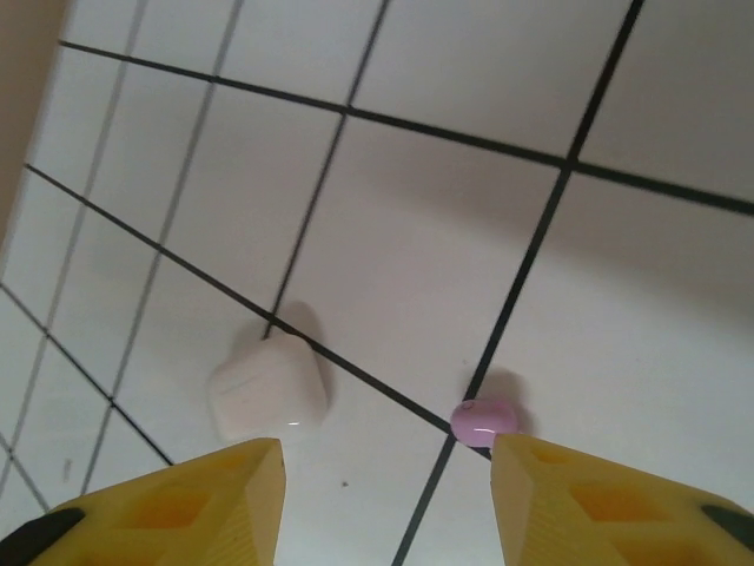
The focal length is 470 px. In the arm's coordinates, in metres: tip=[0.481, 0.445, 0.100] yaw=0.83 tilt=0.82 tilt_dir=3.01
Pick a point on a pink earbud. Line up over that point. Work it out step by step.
Pink earbud: pixel (484, 420)
Going straight down, the gripper lands at: (493, 425)
Offset right in the image ≈ -0.002 m
Offset up in the image ≈ 0.001 m
Image right, in the arm's axes = (cos(yaw), sin(yaw)) = (cos(0.83), sin(0.83)) = (0.675, 0.738)
Image up, in the arm's axes = (-sin(yaw), cos(yaw)) = (-0.738, 0.675)
Move = offset right * image right + offset up * image up = -0.002 * (0.675, 0.738) + 0.001 * (-0.738, 0.675) = (-0.002, -0.001) m
New position = tip + move = (0.481, 0.445) + (-0.002, -0.001) = (0.479, 0.444) m
Distance to move = sqrt((-0.002)^2 + (-0.001)^2) = 0.002 m
Lined up to begin with (within 0.02 m)? 0.002 < 0.02, so yes
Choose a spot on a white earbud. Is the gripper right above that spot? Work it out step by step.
White earbud: pixel (268, 387)
Going straight down, the gripper lands at: (493, 425)
Offset right in the image ≈ -0.090 m
Offset up in the image ≈ 0.011 m
Image right, in the arm's axes = (cos(yaw), sin(yaw)) = (cos(0.83), sin(0.83)) = (0.675, 0.738)
Image up, in the arm's axes = (-sin(yaw), cos(yaw)) = (-0.738, 0.675)
Move = offset right * image right + offset up * image up = -0.090 * (0.675, 0.738) + 0.011 * (-0.738, 0.675) = (-0.069, -0.059) m
New position = tip + move = (0.481, 0.445) + (-0.069, -0.059) = (0.412, 0.386) m
Distance to move = sqrt((-0.069)^2 + (-0.059)^2) = 0.091 m
Lined up (within 0.02 m)? 0.091 >= 0.02, so no
